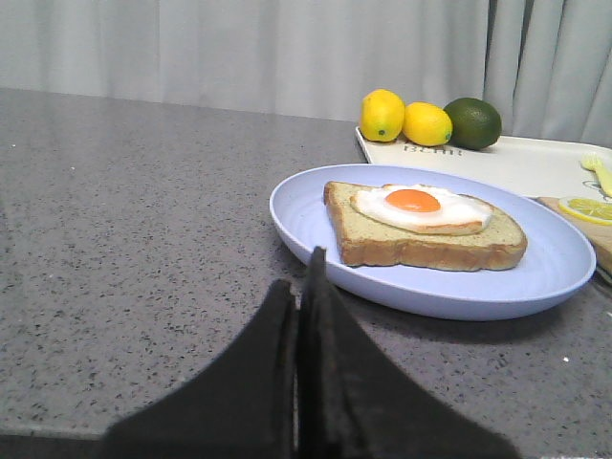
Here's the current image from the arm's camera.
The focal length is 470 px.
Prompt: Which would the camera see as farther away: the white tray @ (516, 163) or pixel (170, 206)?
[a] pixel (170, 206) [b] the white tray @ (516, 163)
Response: b

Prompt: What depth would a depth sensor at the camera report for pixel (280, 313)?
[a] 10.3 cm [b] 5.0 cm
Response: a

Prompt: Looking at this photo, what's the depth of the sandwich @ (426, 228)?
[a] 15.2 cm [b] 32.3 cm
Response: b

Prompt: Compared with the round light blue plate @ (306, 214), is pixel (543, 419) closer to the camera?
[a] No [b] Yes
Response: b

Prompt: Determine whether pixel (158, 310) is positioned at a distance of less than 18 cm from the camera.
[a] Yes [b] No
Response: b

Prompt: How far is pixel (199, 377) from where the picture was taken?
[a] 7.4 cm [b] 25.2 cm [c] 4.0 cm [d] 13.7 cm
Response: a

